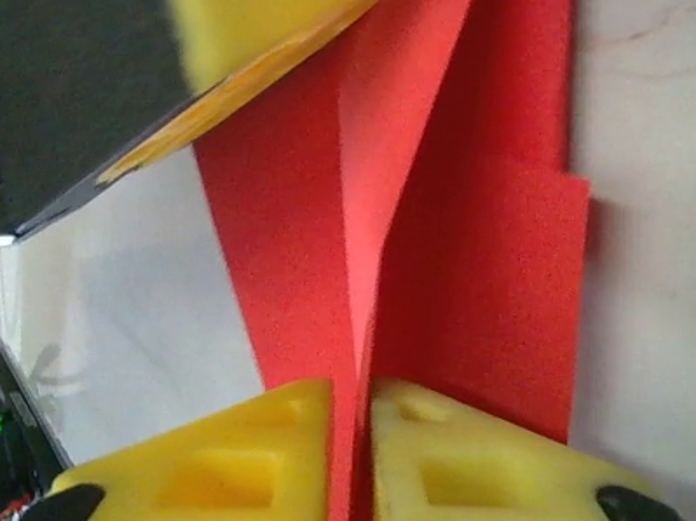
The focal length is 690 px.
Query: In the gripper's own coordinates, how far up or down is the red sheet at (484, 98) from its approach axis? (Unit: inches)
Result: up by 1.5 inches
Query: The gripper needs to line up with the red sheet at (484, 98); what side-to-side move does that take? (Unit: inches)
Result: right by 0.7 inches
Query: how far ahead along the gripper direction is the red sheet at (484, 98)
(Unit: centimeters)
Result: around 1.9 centimeters
